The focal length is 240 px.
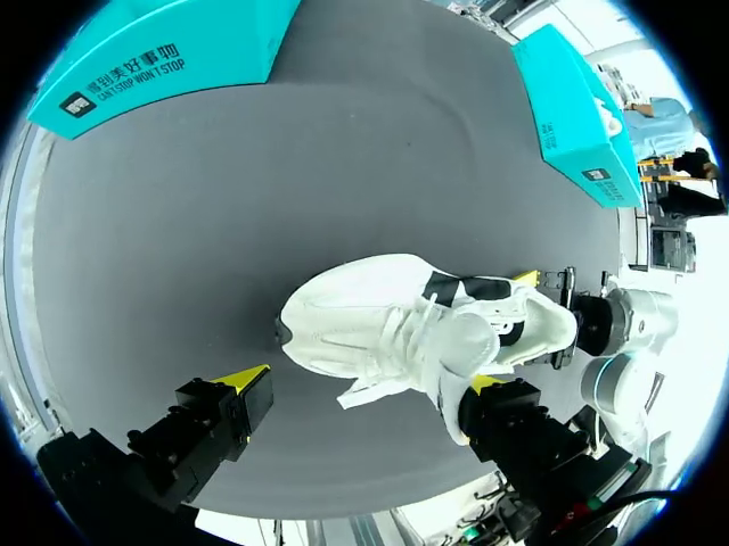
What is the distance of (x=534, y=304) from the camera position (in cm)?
20.7

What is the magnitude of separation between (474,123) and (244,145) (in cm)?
27.6

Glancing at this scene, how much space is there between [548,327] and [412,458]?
0.877 feet

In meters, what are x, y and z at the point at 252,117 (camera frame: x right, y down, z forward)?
(-0.109, -0.161, 0.182)

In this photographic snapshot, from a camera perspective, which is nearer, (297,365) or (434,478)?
(297,365)

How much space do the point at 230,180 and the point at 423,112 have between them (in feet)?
0.72

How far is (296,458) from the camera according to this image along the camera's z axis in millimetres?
238

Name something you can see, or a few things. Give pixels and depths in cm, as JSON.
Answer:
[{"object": "shoe", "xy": [411, 324], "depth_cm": 16.5}]

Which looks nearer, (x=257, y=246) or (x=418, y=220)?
(x=257, y=246)

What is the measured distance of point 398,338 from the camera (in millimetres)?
163

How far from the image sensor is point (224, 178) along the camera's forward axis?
0.19 meters

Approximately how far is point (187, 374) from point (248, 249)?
6.23 inches

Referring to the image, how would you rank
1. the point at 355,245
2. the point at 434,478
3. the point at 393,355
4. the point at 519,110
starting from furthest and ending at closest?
the point at 434,478, the point at 519,110, the point at 355,245, the point at 393,355

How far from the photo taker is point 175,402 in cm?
19.5

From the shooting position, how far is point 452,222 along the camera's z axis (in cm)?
24.8

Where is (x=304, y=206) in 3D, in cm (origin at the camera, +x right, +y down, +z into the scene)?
(-5.2, -6.6, 20.9)

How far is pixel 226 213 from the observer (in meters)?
0.19

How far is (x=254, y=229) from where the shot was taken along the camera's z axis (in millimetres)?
201
